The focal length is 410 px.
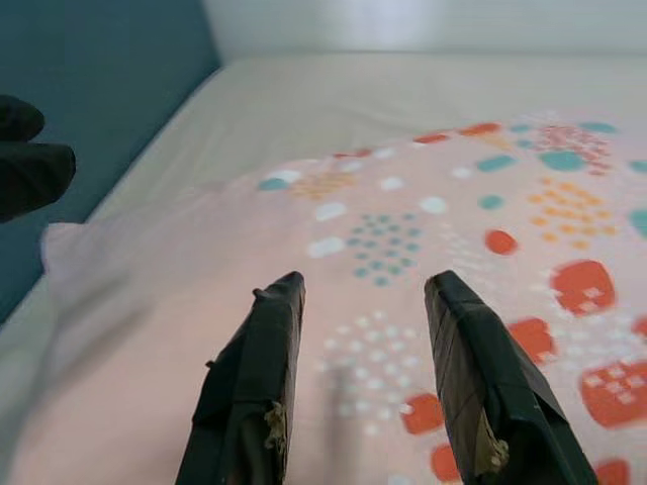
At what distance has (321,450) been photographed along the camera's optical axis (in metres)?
0.229

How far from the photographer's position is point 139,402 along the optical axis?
25.0cm

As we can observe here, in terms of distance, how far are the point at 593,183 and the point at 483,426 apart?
27.9 centimetres

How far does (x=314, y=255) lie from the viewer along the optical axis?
0.284m

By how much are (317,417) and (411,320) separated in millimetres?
78

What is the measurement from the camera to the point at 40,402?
27.4 centimetres

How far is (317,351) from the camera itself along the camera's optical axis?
24.6cm

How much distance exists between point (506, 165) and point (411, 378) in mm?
178

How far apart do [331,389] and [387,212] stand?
0.426ft

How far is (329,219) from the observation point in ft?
0.999

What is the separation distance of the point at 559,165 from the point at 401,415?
212 millimetres

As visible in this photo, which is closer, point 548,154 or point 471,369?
point 471,369

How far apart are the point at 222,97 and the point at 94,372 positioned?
25.94 inches

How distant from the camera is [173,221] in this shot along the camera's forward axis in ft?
1.136

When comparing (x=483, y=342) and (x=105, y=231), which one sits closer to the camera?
(x=483, y=342)

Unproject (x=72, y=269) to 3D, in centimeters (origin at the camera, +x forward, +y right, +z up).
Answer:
(34.6, -21.3, -2.4)

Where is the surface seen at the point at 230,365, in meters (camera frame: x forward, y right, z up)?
(0.072, -0.016, -0.022)

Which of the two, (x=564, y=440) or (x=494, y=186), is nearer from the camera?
(x=564, y=440)

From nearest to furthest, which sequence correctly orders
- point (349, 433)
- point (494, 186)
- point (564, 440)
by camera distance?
point (564, 440) → point (349, 433) → point (494, 186)

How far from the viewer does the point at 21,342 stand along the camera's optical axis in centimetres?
48.0

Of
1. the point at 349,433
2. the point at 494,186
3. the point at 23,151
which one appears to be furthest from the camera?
the point at 494,186

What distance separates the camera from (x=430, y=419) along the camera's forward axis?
0.743 feet

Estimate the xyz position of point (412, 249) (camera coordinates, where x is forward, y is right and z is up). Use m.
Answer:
(0.273, 0.059, -0.006)
